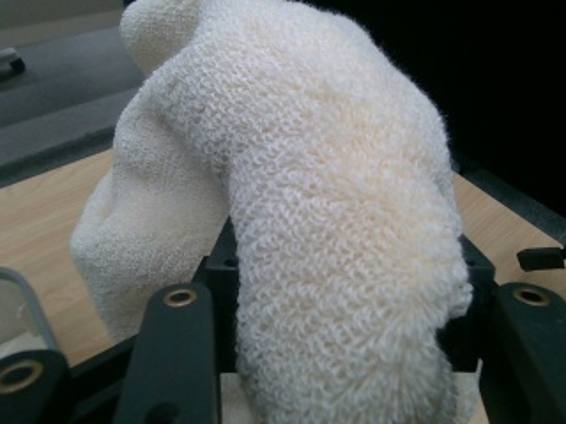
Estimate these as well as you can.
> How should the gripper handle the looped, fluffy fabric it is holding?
Keep a firm grip on the bunched fabric and lift it slowly so its loops don't snag.
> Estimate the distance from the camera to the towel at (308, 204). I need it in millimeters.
77
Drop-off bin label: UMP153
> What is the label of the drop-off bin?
UMP153
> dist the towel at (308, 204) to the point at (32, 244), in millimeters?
425
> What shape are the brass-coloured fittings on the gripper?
They are round rings with a hole in the middle.
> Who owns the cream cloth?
Can't tell from the photo.
